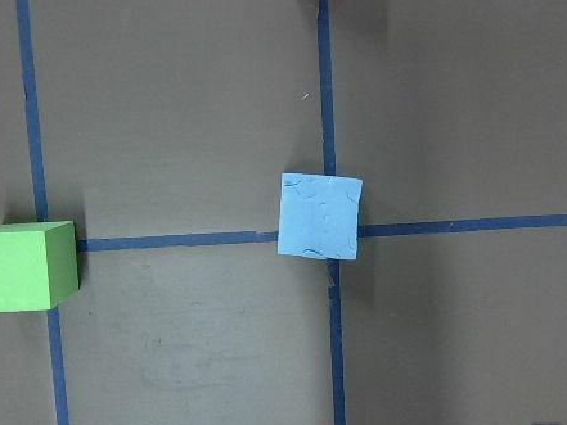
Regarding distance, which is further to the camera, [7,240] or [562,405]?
[562,405]

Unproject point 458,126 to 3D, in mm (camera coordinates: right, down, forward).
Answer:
(145, -72, 494)

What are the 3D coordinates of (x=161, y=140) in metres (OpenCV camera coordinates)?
(-0.101, -0.059, 0.496)

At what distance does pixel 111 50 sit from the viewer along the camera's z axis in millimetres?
489

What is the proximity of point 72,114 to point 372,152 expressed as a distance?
248mm

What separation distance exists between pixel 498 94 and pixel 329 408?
30.3 centimetres

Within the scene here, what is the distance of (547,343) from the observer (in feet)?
1.67

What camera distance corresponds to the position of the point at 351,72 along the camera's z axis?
1.608ft

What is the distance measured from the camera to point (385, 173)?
49.7 cm

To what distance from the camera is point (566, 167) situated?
49.6 centimetres

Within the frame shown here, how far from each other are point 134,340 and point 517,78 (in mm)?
389

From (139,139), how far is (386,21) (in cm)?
22.4

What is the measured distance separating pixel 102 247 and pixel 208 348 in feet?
0.41

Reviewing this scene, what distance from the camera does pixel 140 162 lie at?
49.7 cm

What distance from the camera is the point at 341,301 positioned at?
50.7 centimetres

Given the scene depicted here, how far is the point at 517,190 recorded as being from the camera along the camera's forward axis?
19.59 inches

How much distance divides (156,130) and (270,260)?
143mm

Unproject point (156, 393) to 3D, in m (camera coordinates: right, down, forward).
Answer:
(-0.110, 0.157, 0.515)

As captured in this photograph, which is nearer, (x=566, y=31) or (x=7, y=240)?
(x=7, y=240)

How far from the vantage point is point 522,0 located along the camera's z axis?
48.4 cm
